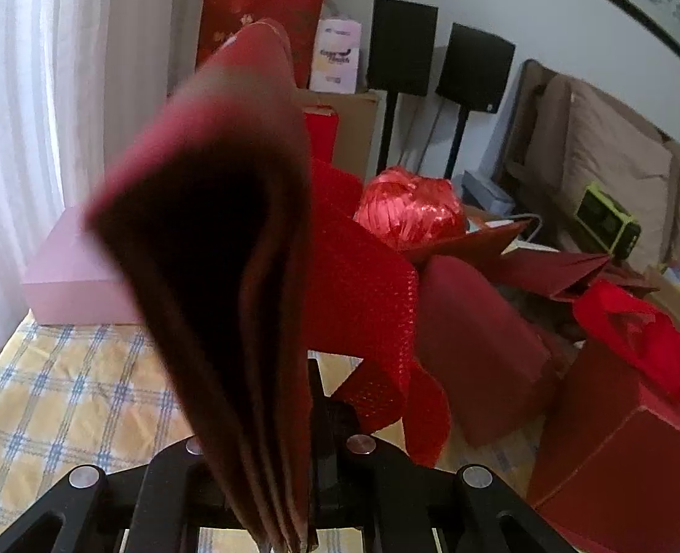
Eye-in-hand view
Query: Please report the distance between the lens and point (x=536, y=424). Round it.
Result: Approximately 9 inches.
Query: So how far is point (x=380, y=218) from point (x=15, y=110)? Round it.
Result: Approximately 15 inches.
Query: the depth at point (x=11, y=329)? Round it.
Result: Approximately 13 inches.
